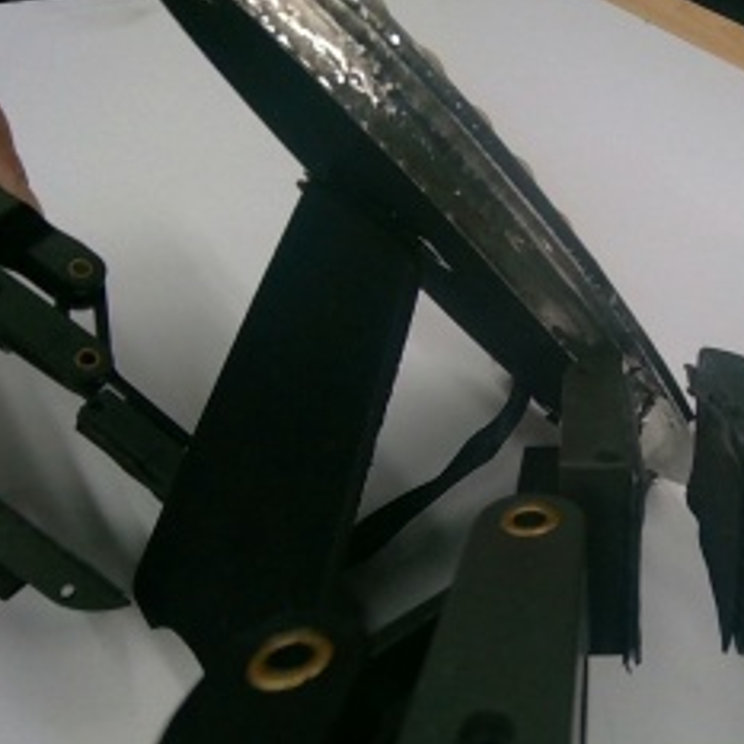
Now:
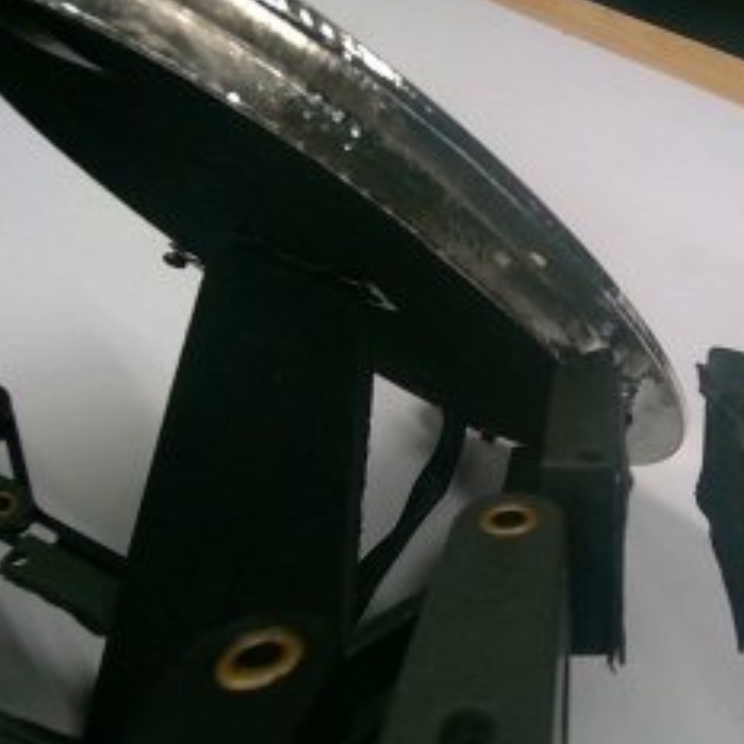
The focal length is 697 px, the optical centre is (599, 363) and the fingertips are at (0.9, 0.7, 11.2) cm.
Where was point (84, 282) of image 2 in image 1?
[170, 191]
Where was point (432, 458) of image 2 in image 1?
[495, 419]
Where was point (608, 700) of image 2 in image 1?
[624, 698]
